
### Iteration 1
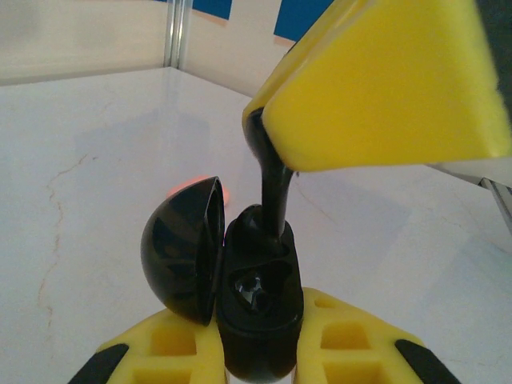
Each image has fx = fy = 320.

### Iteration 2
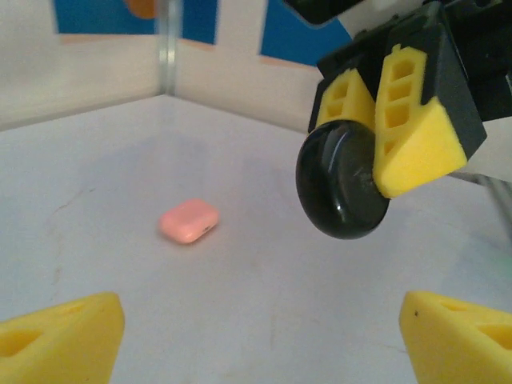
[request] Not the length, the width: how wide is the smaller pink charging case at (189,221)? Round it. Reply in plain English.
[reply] A grasp on the smaller pink charging case at (189,221) requires a jaw opening of about 6 cm.
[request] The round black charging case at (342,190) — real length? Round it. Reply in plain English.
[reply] Taking its longest dimension, the round black charging case at (342,190) measures about 5 cm.
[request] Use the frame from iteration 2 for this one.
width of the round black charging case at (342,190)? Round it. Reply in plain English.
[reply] To grasp the round black charging case at (342,190), the gripper must open about 3 cm.
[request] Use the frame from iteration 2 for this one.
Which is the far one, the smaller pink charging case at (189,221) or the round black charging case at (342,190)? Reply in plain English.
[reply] Between the smaller pink charging case at (189,221) and the round black charging case at (342,190), the object deeper in the scene is the smaller pink charging case.
